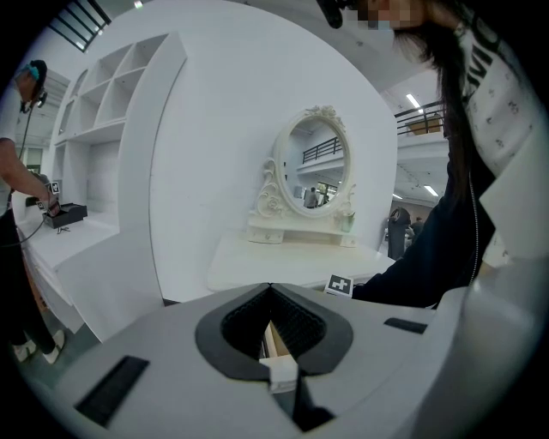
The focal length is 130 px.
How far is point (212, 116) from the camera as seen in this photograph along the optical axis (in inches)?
22.21

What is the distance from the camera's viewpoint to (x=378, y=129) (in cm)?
77.0

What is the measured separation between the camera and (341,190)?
782 millimetres

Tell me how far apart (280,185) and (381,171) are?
0.901m

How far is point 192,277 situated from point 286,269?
69.5 centimetres

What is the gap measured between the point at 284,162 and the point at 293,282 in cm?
57.6

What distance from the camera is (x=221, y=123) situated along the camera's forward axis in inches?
23.01

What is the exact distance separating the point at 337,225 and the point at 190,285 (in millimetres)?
1072

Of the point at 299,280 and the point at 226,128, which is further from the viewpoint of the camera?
the point at 226,128

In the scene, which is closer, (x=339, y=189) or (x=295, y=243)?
(x=295, y=243)

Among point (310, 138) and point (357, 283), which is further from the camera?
point (310, 138)

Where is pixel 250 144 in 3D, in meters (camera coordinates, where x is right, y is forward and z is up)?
(-0.119, 0.639, 0.407)

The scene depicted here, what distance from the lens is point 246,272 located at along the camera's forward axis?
15.13 inches

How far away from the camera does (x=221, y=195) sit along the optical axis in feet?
2.211

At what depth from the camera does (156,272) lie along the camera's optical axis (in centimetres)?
68.0

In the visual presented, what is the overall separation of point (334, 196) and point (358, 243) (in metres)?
0.346

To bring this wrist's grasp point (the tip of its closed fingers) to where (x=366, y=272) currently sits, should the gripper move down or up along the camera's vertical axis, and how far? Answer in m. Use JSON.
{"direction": "down", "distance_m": 0.174}

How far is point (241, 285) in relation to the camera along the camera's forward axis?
0.325m

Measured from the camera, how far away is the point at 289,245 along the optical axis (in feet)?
2.109

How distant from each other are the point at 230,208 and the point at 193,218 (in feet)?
0.733

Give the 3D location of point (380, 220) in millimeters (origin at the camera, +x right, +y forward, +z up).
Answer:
(945, 948, -11)

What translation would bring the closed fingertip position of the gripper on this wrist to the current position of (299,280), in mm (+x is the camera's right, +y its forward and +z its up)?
(76, 269, -139)

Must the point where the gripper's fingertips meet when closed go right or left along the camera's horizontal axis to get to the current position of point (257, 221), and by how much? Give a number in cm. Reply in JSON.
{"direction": "left", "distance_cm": 8.8}

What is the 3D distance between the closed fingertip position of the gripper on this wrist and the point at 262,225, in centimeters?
50.7

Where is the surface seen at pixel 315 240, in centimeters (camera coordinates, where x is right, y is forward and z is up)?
(25.1, 74.0, -12.5)

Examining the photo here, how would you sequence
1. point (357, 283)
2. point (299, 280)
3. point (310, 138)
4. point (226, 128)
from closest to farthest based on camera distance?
point (299, 280) < point (357, 283) < point (226, 128) < point (310, 138)

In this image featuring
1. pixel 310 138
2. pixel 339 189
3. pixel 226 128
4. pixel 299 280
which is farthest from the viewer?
pixel 339 189
